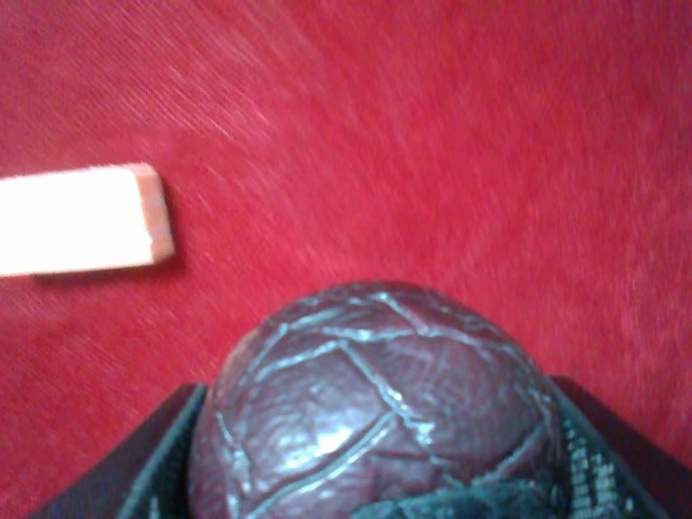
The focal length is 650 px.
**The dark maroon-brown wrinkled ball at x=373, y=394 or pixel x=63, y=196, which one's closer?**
The dark maroon-brown wrinkled ball at x=373, y=394, I think.

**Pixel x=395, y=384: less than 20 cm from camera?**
yes

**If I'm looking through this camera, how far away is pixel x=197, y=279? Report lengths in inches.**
Around 10.6 in.

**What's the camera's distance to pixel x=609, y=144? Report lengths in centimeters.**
The camera is 25.1 cm from pixel x=609, y=144.

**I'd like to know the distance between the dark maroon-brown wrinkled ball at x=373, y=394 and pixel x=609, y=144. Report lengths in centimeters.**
20.4 cm or so.

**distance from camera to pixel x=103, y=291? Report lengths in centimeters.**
Depth: 27.4 cm.

